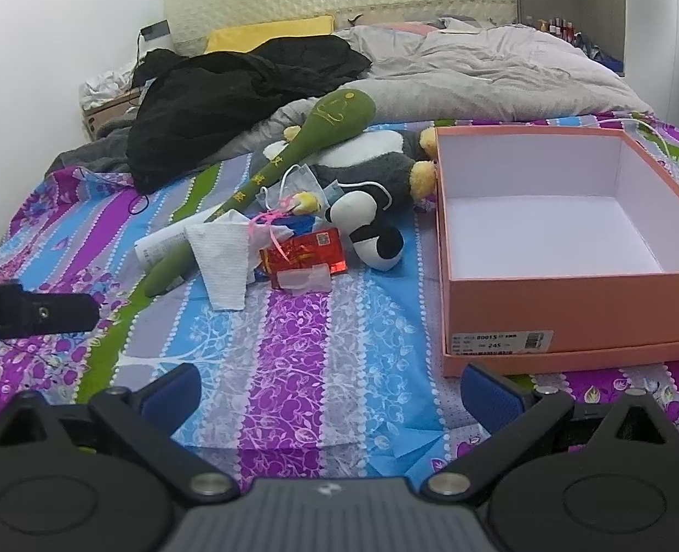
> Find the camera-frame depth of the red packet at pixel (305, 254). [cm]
50.7
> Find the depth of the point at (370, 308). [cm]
44.3
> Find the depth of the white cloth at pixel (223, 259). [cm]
50.4
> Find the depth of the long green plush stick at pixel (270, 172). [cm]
57.0
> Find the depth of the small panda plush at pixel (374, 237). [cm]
48.5
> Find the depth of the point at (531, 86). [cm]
82.7
